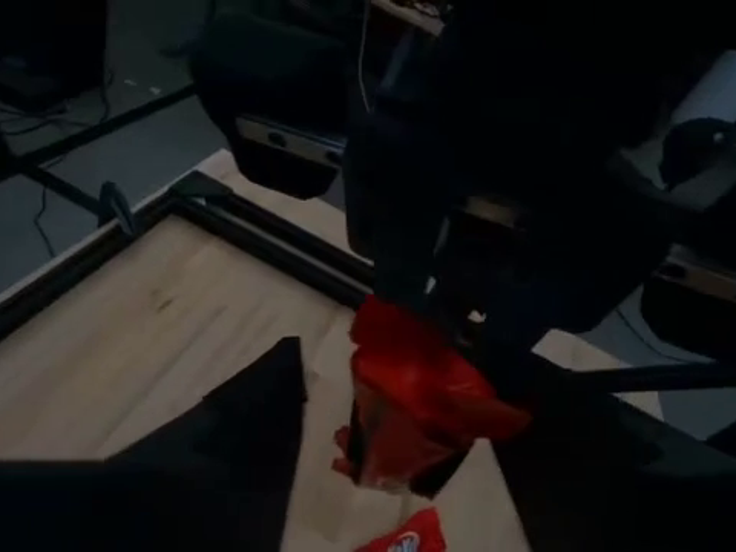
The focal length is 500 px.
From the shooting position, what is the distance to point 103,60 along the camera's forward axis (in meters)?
2.30

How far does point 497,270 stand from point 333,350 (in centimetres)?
46.1

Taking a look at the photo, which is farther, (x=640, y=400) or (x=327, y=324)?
(x=640, y=400)

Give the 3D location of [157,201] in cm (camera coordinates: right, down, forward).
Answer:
(-26.1, -9.2, 60.6)

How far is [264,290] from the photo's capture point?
58.9 cm

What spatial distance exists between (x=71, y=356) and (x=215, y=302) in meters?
0.15

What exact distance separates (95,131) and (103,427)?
2097 millimetres

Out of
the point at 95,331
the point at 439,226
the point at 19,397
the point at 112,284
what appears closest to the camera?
the point at 439,226

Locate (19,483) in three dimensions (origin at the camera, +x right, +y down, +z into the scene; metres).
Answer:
(-0.025, 0.015, 0.034)

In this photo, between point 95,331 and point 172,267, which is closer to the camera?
point 95,331

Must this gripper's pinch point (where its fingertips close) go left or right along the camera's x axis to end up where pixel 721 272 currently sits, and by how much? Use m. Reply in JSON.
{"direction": "right", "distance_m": 0.087}

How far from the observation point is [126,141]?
7.025ft

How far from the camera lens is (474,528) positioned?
1.541 feet

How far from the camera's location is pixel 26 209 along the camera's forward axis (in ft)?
5.44

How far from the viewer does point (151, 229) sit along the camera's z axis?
1.940 ft

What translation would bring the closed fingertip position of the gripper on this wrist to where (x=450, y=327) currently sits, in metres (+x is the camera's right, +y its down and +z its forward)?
(0.011, -0.009, 0.001)

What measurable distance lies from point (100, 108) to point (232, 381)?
2.60m

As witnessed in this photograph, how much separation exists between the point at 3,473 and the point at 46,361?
473 millimetres

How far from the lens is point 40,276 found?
0.47m

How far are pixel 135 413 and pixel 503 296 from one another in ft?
1.32

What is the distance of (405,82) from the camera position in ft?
0.37

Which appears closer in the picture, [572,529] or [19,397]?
[572,529]

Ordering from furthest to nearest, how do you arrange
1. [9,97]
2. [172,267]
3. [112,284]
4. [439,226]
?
[9,97] → [172,267] → [112,284] → [439,226]

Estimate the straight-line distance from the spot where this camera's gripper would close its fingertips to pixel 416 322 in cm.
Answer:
1.1

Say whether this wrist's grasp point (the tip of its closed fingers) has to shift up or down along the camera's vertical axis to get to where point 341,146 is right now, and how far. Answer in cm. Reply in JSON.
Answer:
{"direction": "up", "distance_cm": 5.9}

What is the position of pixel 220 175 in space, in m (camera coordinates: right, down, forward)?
(-0.212, -0.143, 0.702)

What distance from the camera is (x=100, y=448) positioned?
39.2 centimetres
